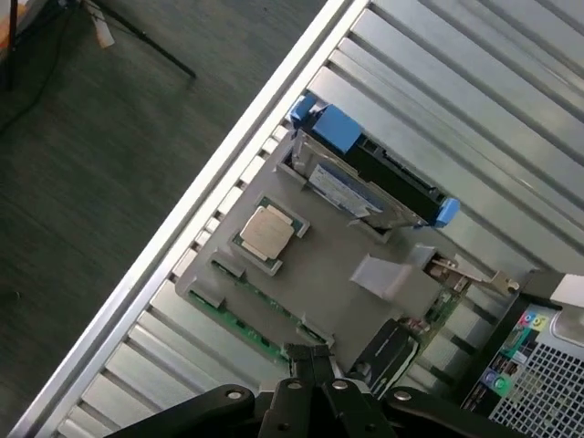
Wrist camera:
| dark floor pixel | column 81, row 182 |
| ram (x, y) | column 240, row 325 |
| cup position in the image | Can't see any cup. |
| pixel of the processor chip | column 266, row 232 |
